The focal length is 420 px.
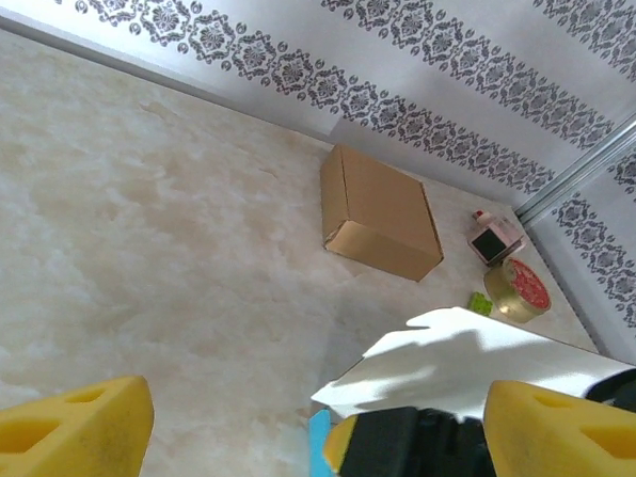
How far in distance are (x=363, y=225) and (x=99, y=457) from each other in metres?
0.432

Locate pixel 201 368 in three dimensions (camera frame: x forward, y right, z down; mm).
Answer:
(341, -96, 107)

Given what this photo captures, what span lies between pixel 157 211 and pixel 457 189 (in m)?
0.598

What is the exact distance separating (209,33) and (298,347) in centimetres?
41.4

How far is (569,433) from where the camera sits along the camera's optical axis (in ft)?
0.218

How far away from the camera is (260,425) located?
13.24 inches

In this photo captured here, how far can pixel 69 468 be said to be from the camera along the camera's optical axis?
64 millimetres

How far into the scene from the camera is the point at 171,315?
1.171 ft

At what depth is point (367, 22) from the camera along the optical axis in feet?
1.883

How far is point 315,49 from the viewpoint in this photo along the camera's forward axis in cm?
58.9

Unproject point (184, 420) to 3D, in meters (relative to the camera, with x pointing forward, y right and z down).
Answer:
(0.309, -0.100, 0.136)

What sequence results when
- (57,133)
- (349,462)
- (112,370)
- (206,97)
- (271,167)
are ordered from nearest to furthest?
(349,462) < (112,370) < (57,133) < (271,167) < (206,97)

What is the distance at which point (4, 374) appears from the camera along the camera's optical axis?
27.0 cm

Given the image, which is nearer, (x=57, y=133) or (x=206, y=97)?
(x=57, y=133)

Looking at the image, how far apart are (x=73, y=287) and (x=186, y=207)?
14.5 cm

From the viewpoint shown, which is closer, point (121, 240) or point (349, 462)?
point (349, 462)

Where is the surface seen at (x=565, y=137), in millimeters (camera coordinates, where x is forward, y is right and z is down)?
(806, 475, -195)

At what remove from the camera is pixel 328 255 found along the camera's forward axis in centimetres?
51.0

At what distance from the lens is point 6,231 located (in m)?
0.329

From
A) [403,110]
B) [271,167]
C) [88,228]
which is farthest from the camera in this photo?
[403,110]

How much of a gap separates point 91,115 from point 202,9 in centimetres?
19.5

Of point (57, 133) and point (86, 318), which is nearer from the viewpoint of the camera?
point (86, 318)

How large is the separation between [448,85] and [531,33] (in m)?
0.135
